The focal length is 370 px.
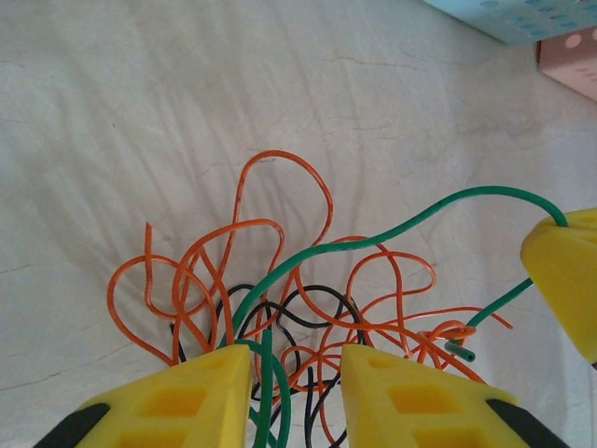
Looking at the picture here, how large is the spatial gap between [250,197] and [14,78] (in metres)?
0.08

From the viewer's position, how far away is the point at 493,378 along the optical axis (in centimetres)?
26.6

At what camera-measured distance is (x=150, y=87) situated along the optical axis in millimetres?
121

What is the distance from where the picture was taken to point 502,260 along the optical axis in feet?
0.86

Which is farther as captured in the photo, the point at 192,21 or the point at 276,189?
the point at 276,189

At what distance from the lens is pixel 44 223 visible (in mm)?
107

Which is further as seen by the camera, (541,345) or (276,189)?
(541,345)

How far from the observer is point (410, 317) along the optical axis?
205mm

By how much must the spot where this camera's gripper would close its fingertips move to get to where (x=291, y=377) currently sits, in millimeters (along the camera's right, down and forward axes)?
(-2, 31, 67)

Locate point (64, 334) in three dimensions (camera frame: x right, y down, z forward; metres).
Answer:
(-0.070, 0.034, 0.112)

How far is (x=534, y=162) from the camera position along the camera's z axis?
0.28 m

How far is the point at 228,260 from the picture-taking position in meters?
0.14

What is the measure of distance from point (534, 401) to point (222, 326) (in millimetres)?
307

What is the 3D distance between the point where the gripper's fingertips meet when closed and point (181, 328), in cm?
5.7

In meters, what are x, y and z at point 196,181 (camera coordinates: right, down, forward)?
(-0.035, -0.016, 0.132)

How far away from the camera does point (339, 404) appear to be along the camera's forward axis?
0.18 meters

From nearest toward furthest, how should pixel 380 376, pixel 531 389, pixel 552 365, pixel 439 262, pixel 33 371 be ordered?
pixel 380 376 < pixel 33 371 < pixel 439 262 < pixel 531 389 < pixel 552 365

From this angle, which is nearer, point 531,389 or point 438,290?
point 438,290

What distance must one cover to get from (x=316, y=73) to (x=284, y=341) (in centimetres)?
11.7

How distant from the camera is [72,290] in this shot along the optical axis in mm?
112

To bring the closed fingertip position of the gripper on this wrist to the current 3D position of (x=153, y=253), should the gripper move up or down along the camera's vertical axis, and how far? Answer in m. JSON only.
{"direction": "up", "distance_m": 0.026}

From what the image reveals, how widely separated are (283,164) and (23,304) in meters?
0.10

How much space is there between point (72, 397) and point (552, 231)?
161 millimetres

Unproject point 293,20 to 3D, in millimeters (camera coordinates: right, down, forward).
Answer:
(0, -85, 150)

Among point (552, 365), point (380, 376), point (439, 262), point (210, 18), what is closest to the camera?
point (380, 376)

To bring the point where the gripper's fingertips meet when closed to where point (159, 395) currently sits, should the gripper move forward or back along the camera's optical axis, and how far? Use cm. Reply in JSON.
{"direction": "back", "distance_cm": 2.3}

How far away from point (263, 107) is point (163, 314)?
8.6 cm
